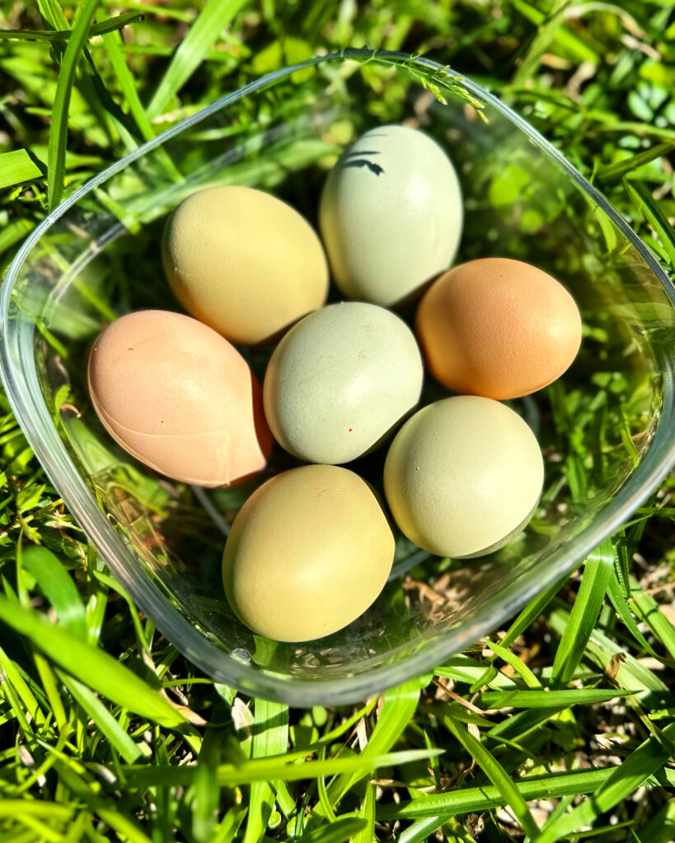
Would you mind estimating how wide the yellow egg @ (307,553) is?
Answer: Approx. 4.6 centimetres.
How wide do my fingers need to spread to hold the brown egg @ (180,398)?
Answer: Approx. 4.4 centimetres.
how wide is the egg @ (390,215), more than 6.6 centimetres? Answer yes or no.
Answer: No.
